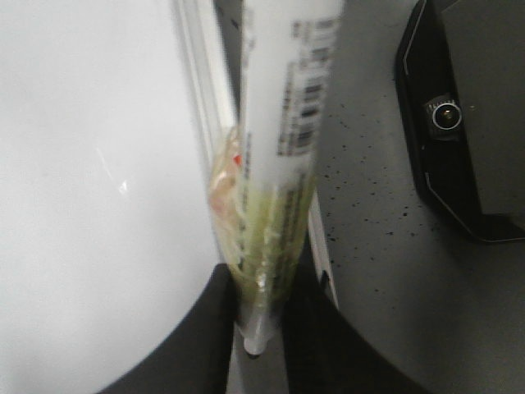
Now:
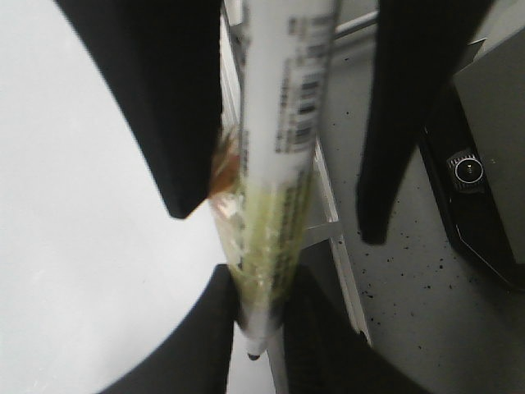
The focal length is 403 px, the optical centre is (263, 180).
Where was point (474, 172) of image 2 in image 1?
[452, 118]
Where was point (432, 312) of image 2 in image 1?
[392, 257]
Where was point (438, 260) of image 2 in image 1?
[403, 208]
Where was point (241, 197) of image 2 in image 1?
moved
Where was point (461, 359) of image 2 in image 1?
[415, 303]
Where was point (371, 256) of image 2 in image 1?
[337, 201]
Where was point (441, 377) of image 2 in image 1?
[394, 319]
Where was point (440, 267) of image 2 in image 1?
[404, 214]
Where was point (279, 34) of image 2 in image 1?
moved
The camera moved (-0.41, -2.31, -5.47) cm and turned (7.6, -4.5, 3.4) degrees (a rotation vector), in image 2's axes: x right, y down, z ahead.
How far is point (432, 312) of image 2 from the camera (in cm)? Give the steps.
In image 1: (392, 257)
Lens distortion: small
With the camera's turn undone = (392, 257) rotated by (-7.6, 4.5, -3.4) degrees = (439, 308)
Shift in x = 439 − 432 = 7 px, too small to triangulate
Depth ≈ 96.7 cm
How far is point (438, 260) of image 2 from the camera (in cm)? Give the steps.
In image 1: (403, 208)
Lens distortion: small
With the camera's turn undone = (403, 208) rotated by (-7.6, 4.5, -3.4) degrees = (445, 254)
Shift in x = 445 − 438 = 7 px, too small to triangulate
Depth ≈ 96.9 cm
